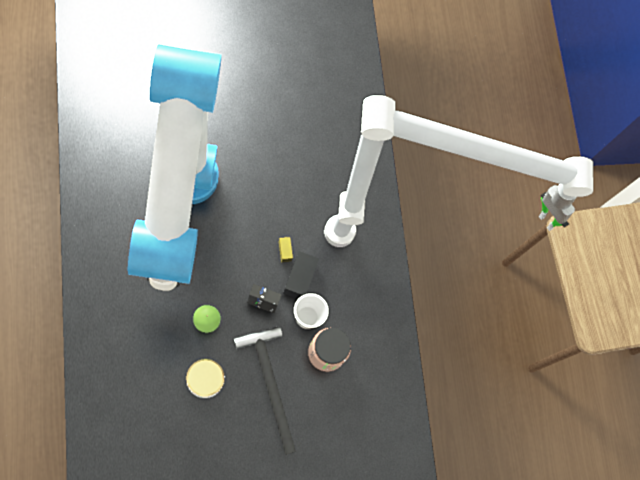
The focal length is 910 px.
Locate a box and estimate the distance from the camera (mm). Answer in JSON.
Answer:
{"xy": [264, 298], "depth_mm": 2075}

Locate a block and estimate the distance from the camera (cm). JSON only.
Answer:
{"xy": [285, 249], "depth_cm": 217.4}

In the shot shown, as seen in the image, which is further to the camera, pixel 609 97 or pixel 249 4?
pixel 609 97

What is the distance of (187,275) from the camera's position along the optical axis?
169.2cm

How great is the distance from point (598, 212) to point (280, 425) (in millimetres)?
1311

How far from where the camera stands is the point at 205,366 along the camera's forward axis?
2065mm

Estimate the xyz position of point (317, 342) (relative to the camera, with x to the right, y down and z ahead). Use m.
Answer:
(-0.006, 0.232, 2.049)

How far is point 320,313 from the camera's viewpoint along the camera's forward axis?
7.034 feet

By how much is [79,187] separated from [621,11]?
6.204 ft

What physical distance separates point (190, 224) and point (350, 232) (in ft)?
1.274

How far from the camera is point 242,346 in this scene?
210.5 cm

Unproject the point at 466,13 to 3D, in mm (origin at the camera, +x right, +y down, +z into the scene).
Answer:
(564, -872, 3488)

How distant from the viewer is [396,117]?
159.0cm

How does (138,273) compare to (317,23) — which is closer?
(138,273)

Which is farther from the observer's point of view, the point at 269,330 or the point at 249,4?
the point at 249,4

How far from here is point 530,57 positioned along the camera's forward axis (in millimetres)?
3469

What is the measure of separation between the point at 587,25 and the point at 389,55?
2.356 feet

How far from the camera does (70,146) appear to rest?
2210 mm

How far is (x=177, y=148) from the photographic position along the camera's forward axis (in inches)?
64.47
